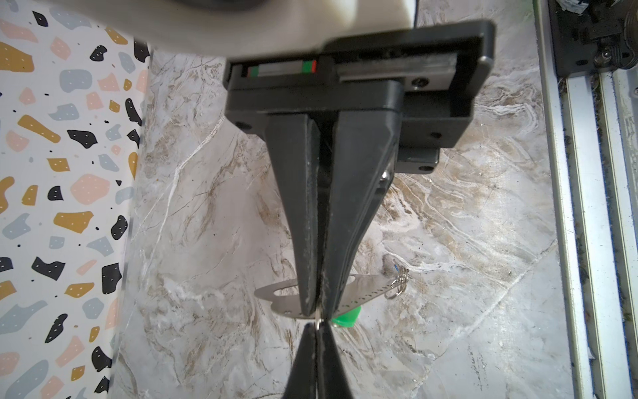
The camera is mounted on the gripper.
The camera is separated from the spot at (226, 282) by 38.5 centimeters.
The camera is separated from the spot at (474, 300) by 27.2 centimeters.
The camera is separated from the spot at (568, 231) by 25.3 centimeters.
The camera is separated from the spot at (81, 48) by 43.5 centimeters.
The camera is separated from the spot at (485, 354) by 26.3 centimeters.
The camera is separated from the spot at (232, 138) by 41.9 centimeters.
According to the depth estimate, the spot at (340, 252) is 8.7 centimeters from the camera.
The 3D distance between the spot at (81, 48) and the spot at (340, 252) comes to 65.8 centimeters.
